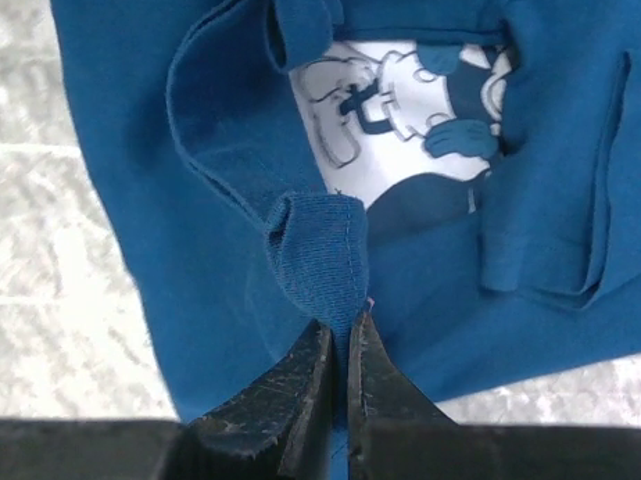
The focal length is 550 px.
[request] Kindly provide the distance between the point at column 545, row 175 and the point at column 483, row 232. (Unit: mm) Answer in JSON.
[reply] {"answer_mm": 35}
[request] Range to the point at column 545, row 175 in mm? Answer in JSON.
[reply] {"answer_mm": 214}
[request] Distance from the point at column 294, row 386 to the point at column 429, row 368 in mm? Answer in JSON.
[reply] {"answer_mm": 173}
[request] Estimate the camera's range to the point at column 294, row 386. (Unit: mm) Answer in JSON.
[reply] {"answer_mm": 93}
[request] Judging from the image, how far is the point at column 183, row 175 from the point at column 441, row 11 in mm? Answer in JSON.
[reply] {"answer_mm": 129}
